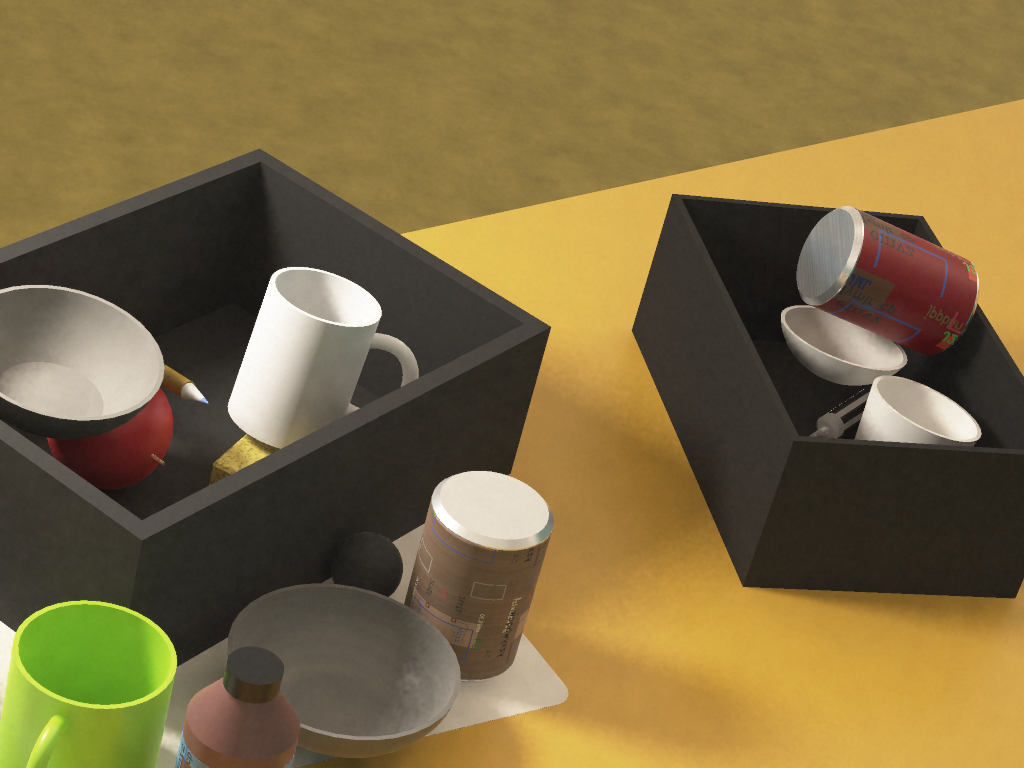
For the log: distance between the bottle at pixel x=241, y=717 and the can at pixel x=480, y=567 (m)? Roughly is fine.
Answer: 0.2m
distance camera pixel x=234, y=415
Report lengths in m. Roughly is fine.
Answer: 1.7m
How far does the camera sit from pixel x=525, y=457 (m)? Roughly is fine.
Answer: 1.8m
